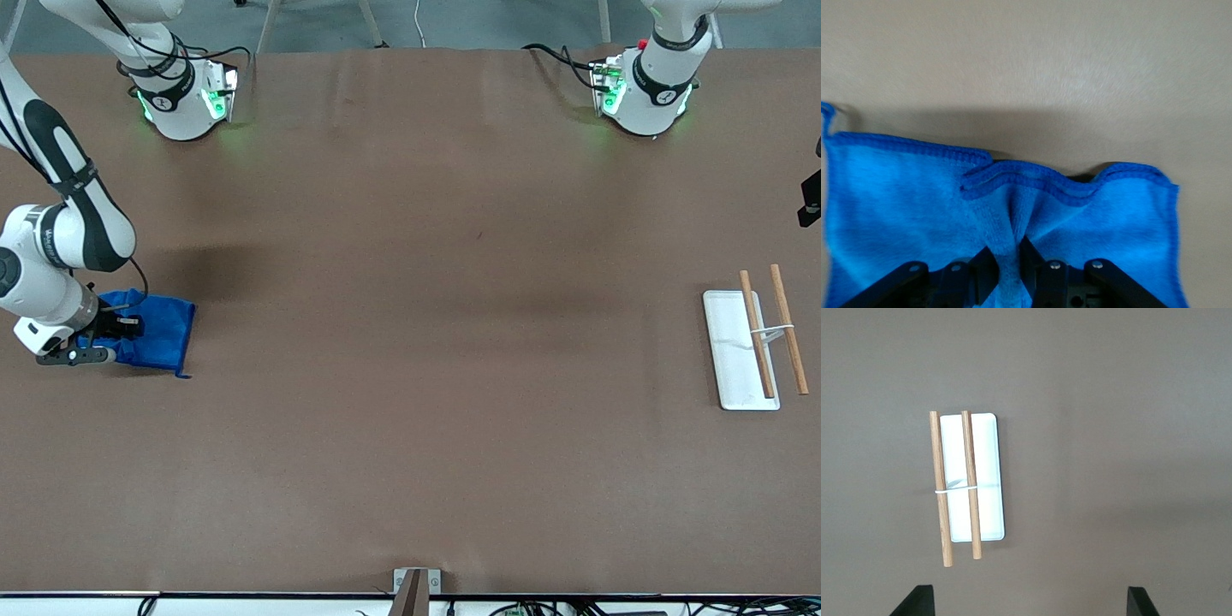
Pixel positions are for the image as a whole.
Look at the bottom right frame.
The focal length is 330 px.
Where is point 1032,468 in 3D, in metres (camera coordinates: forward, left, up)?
(0.623, -0.013, -0.013)

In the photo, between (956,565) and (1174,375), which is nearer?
(1174,375)

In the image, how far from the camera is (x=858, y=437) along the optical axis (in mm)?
645

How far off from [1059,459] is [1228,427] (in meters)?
0.322

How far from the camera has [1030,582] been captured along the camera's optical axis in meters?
0.638

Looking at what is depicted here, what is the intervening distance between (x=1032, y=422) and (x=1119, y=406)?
0.166 m

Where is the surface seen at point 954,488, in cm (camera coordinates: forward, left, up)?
(53.6, 11.4, -4.3)

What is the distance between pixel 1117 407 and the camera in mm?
604

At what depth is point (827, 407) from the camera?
646 mm

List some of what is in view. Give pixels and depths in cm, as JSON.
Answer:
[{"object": "rack", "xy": [971, 483], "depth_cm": 53.5}]

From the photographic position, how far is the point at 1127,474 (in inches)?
24.03

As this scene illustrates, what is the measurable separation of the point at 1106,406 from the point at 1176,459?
6.59 inches

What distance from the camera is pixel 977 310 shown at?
613 millimetres

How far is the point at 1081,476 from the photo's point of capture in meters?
0.617

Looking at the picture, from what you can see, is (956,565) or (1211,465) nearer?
(1211,465)

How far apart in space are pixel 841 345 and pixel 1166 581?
761 millimetres

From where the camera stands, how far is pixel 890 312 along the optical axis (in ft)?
2.052
